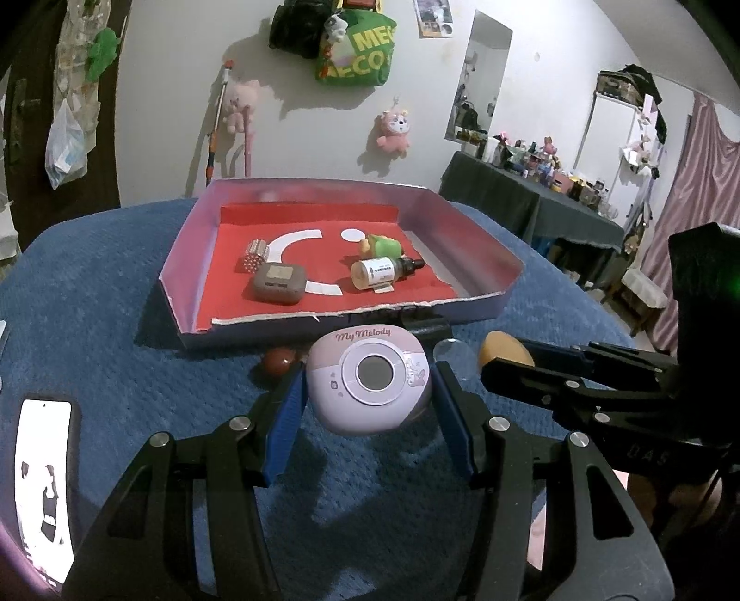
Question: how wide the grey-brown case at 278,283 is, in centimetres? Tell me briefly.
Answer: Edge to edge, the grey-brown case at 278,283 spans 5.0cm.

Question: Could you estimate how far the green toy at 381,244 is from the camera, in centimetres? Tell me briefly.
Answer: The depth of the green toy at 381,244 is 30.4cm.

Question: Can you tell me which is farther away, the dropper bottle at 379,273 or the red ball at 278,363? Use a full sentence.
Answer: Depth comparison of the dropper bottle at 379,273 and the red ball at 278,363: the farther is the dropper bottle.

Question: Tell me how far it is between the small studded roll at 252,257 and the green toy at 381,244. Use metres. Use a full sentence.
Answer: The real-world distance between the small studded roll at 252,257 and the green toy at 381,244 is approximately 0.136m.

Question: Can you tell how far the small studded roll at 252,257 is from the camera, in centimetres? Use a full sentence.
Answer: The small studded roll at 252,257 is at a depth of 27.1cm.

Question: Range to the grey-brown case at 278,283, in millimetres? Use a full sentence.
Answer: Relative to the camera, the grey-brown case at 278,283 sits at a depth of 240mm.

